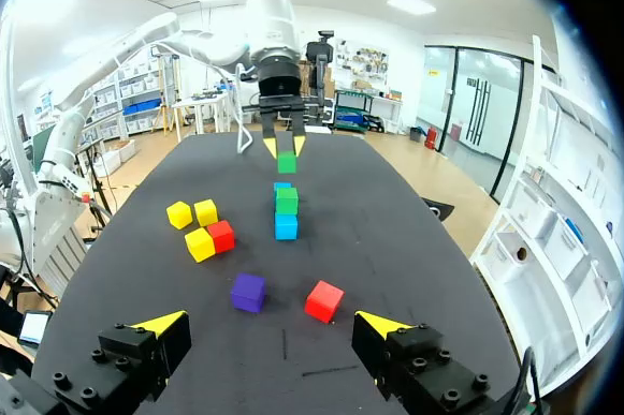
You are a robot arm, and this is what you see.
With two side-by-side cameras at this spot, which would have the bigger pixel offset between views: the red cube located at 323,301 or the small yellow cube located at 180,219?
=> The red cube.
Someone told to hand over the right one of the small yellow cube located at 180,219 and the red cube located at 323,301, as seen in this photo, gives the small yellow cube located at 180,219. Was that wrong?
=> Yes.
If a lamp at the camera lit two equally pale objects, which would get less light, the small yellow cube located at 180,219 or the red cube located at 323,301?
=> The small yellow cube.
